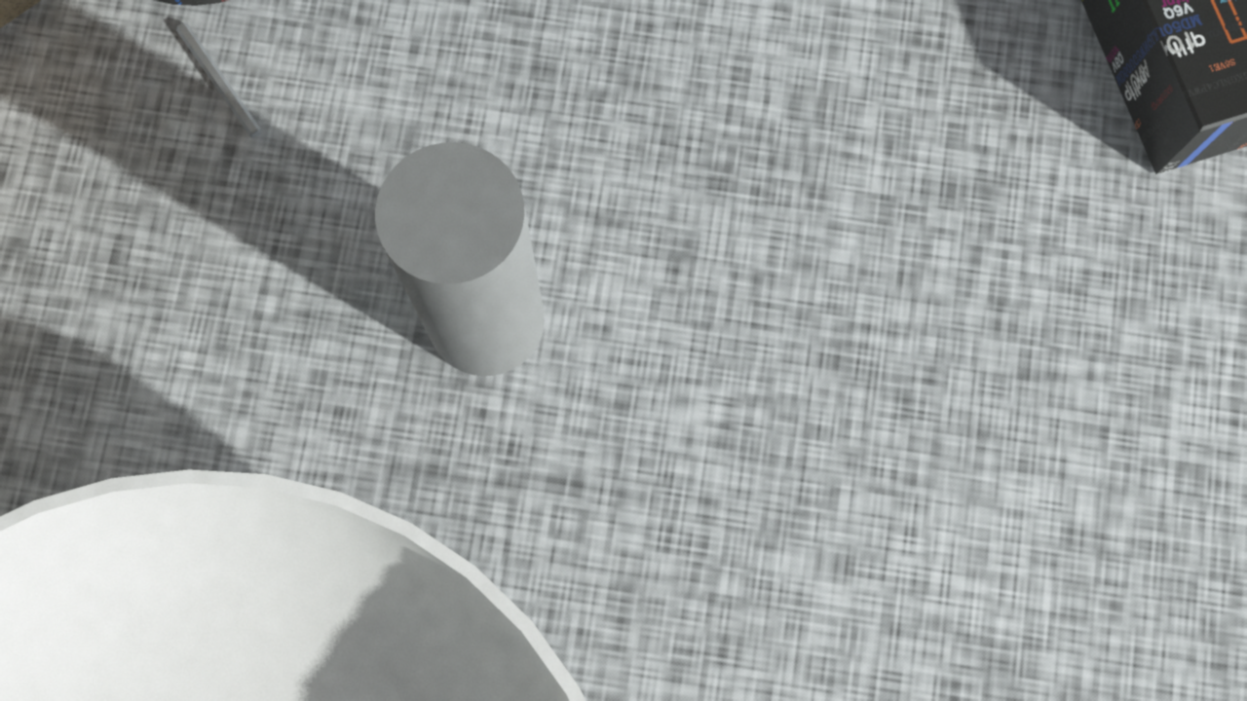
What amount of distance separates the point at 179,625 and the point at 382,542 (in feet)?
0.203

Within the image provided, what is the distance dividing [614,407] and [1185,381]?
149 mm

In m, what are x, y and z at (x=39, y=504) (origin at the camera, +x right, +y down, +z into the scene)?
(-0.127, 0.033, 0.316)

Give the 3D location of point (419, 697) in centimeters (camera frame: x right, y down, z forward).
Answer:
(-4.9, 8.3, 34.8)

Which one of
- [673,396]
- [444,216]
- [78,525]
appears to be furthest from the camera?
[673,396]

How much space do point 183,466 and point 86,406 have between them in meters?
0.031

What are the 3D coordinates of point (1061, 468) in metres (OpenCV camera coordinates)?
(0.112, 0.030, 0.374)

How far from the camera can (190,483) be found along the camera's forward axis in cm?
31.7

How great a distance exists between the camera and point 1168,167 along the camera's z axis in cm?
38.9

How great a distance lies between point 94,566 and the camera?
33.8 cm

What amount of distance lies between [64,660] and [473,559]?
3.92 inches

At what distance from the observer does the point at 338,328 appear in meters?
0.382

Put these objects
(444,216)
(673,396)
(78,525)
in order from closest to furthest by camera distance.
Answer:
(444,216), (78,525), (673,396)

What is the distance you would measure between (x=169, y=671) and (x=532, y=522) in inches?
3.74

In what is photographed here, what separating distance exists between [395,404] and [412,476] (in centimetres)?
1.9

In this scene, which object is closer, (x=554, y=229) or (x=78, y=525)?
(x=78, y=525)

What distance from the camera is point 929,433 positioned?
0.376 m

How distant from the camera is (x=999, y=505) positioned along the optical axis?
372 millimetres

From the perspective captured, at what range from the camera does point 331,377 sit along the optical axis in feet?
1.242

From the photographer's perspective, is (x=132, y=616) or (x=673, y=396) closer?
(x=132, y=616)

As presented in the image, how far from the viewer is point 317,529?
0.332 m

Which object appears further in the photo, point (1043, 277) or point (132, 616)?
point (1043, 277)

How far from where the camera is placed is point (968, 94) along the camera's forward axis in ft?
1.305
